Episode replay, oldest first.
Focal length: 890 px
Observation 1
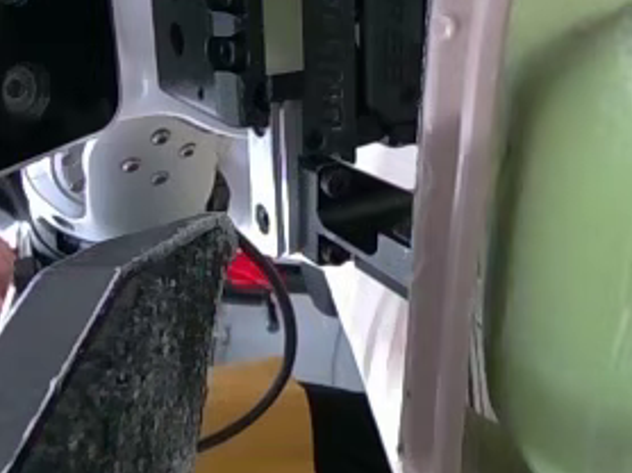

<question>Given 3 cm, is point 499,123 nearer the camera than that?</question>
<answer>nope</answer>
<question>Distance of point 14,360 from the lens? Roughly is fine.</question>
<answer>7 cm</answer>
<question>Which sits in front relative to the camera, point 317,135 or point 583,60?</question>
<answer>point 583,60</answer>
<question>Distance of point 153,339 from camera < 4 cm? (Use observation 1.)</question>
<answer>nope</answer>
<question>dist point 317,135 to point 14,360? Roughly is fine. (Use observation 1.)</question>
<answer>9 cm</answer>
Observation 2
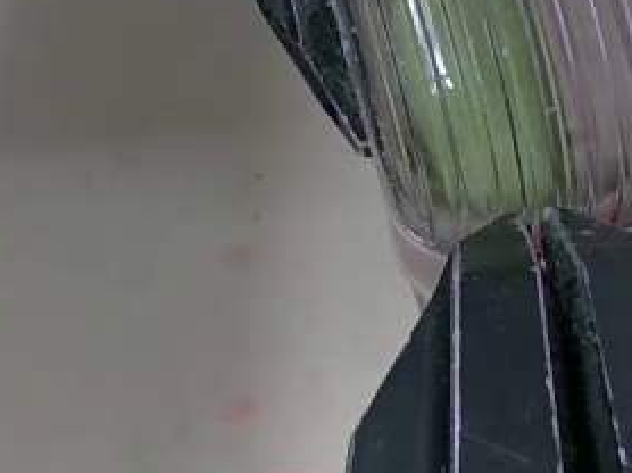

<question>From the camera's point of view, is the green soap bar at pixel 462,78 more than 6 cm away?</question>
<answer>yep</answer>
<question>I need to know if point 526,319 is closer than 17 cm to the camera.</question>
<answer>yep</answer>
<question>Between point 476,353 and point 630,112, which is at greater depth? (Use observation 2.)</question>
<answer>point 630,112</answer>
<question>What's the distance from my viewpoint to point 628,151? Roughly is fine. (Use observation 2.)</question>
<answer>12 cm</answer>
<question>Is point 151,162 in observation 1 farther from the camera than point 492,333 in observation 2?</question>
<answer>yep</answer>
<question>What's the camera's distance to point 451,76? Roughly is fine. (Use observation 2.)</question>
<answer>12 cm</answer>
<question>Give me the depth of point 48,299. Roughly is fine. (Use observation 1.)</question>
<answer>7 cm</answer>
